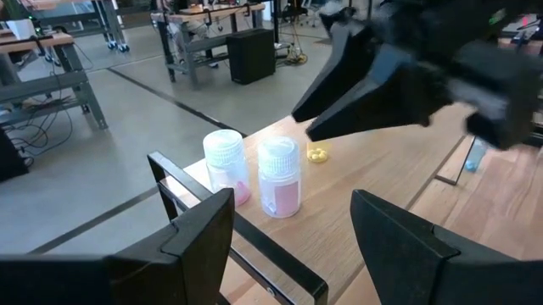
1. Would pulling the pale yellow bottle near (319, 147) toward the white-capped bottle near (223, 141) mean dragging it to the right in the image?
no
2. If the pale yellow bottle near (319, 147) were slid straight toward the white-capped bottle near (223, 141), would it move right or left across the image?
left
